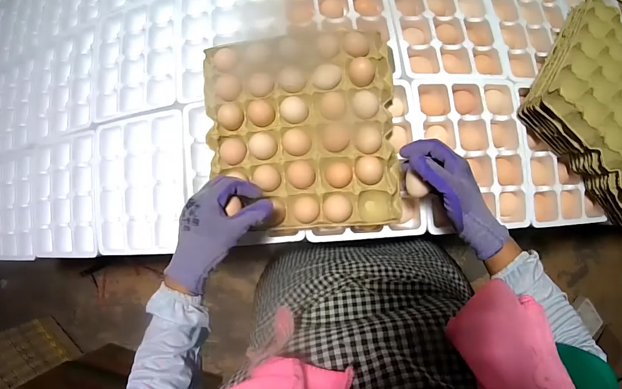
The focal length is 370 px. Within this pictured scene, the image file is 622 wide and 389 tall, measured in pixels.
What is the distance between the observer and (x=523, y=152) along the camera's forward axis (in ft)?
1.738

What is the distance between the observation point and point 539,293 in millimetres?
345

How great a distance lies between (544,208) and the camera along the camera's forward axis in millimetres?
552

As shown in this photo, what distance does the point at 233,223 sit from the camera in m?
0.412

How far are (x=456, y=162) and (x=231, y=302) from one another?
3.743ft

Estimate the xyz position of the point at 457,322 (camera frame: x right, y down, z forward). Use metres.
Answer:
(0.117, 0.096, 0.258)

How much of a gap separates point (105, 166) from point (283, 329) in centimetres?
49.9

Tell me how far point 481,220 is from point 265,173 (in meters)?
0.299

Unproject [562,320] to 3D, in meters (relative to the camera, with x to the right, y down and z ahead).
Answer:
(0.293, 0.131, 0.329)

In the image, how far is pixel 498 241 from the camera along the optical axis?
379mm

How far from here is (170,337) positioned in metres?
0.352

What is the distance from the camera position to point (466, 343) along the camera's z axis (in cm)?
24.0

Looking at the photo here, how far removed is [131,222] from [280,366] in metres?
0.472

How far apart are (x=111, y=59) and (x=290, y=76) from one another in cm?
37.5

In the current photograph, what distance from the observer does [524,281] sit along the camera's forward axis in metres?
0.357

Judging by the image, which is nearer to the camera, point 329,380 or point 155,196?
point 329,380

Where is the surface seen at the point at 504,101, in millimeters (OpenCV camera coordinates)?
(338, -170, 563)

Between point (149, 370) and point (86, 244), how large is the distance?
366 millimetres

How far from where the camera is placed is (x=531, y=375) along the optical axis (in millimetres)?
185
